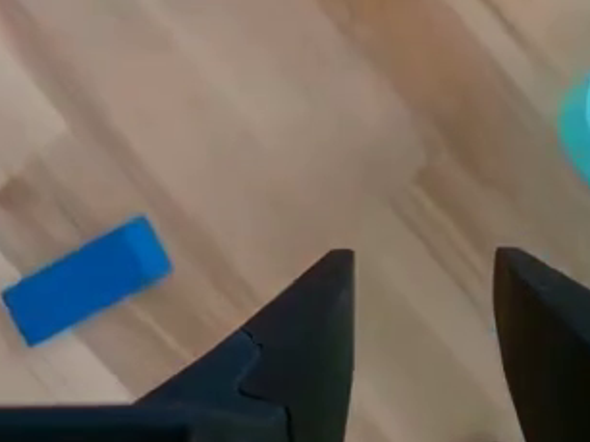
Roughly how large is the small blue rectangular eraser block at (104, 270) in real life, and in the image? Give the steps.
Real size ≈ 5.2 cm
Edge pixels: (12, 320), (160, 241)
Size in pixels = √((160 - 12)² + (320 - 241)²) = 168 px
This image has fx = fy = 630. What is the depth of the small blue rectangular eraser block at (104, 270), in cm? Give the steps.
Distance = focal length · real size / size in pixels = 630 · 5.2 / 168 = 19.5 cm
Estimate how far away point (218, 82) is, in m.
0.21
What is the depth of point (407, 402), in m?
0.21
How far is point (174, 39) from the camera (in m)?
0.21
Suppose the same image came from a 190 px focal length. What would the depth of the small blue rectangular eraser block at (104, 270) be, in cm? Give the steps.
Distance = focal length · real size / size in pixels = 190 · 5.2 / 168 = 5.9 cm
